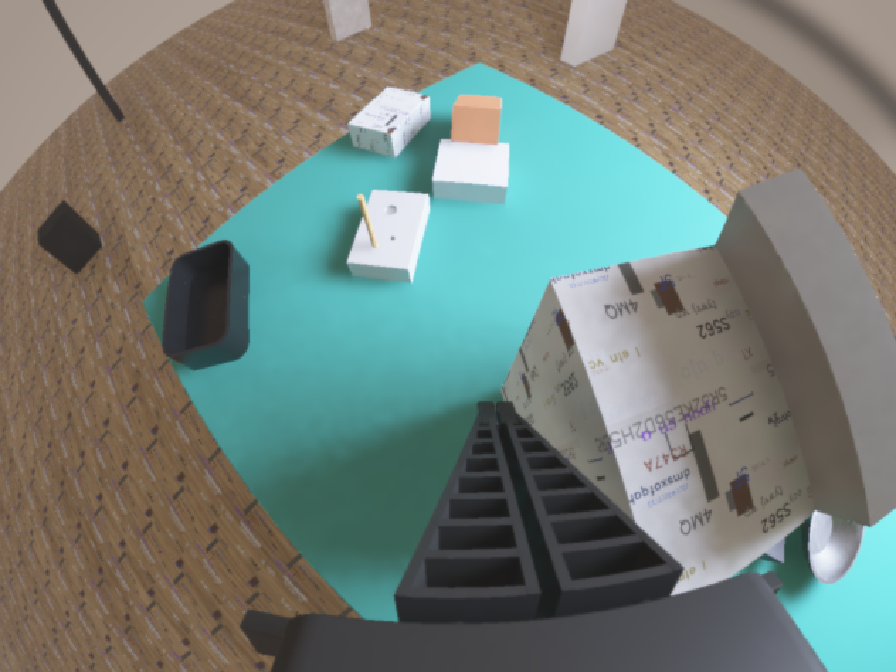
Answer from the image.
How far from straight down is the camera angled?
~22°
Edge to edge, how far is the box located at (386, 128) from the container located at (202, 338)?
~0.176 m
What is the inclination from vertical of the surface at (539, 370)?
~0°
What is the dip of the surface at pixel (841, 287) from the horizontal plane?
~22°
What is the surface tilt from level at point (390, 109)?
~0°
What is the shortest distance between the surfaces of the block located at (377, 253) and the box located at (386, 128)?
~0.069 m
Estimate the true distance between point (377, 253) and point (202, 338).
~0.182 m
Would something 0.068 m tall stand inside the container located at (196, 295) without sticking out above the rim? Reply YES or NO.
NO
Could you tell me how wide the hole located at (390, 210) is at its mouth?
~0.012 m
